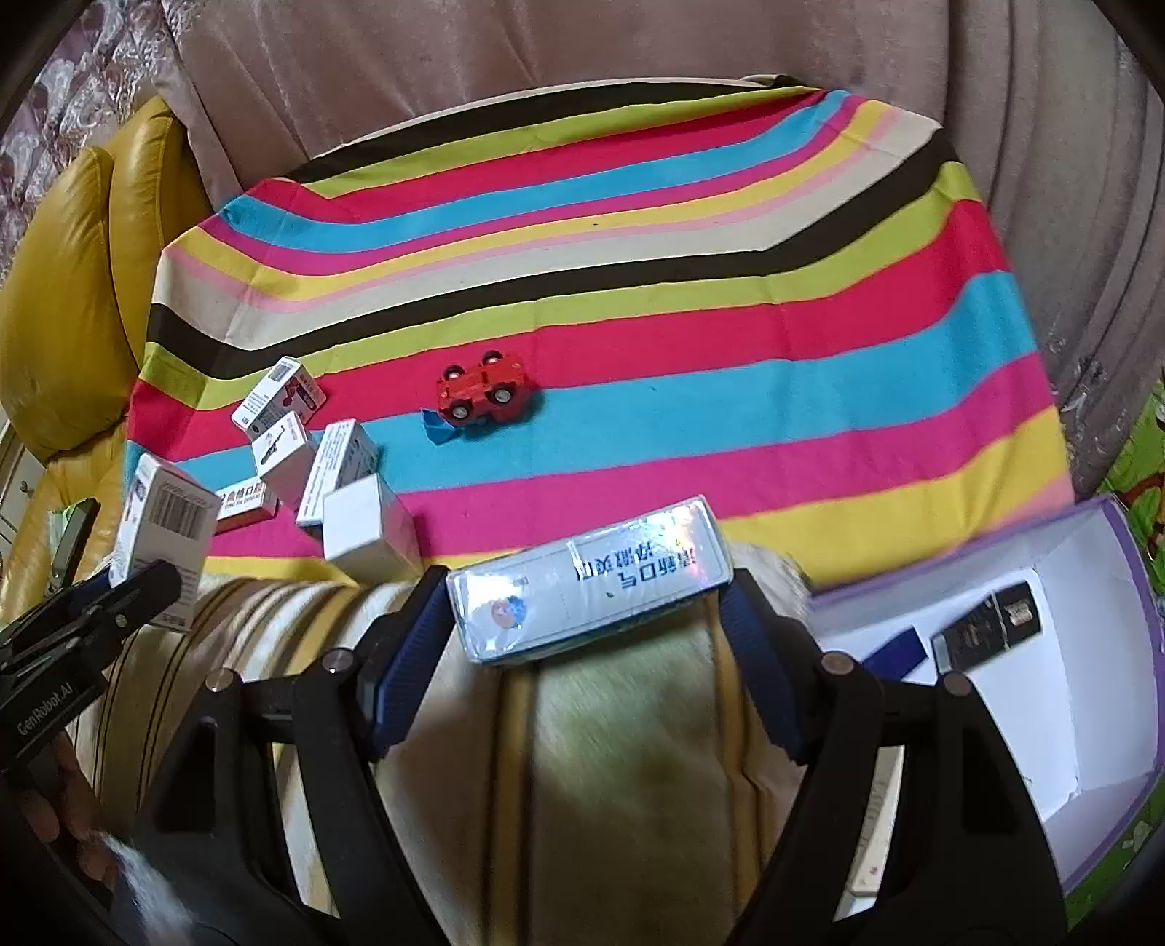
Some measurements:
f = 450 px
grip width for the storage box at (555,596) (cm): 2.4
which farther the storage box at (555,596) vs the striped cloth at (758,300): striped cloth
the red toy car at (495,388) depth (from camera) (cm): 23.9
